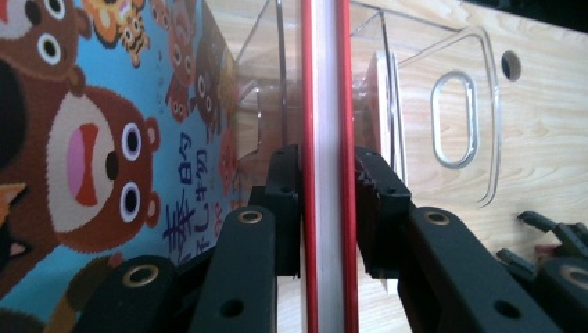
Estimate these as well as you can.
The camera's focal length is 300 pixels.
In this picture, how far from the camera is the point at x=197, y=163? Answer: 0.159m
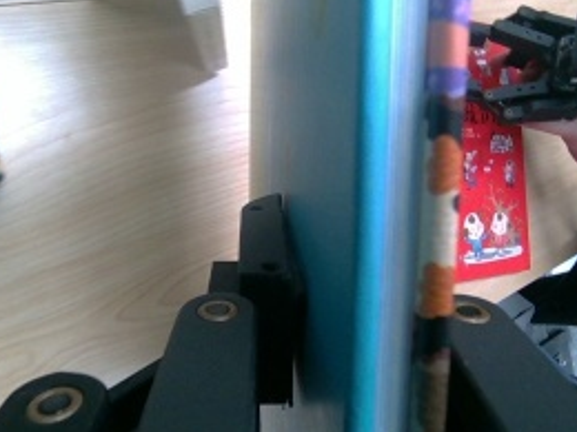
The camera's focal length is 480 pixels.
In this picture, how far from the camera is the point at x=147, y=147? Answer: 0.314m
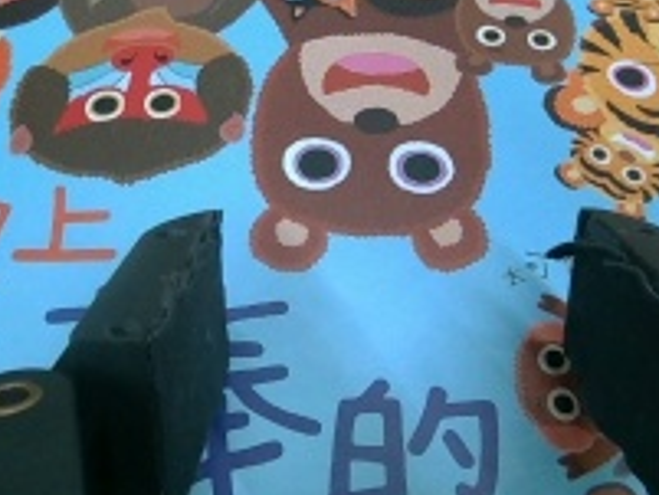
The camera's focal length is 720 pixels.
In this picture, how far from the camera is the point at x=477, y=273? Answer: 0.115m
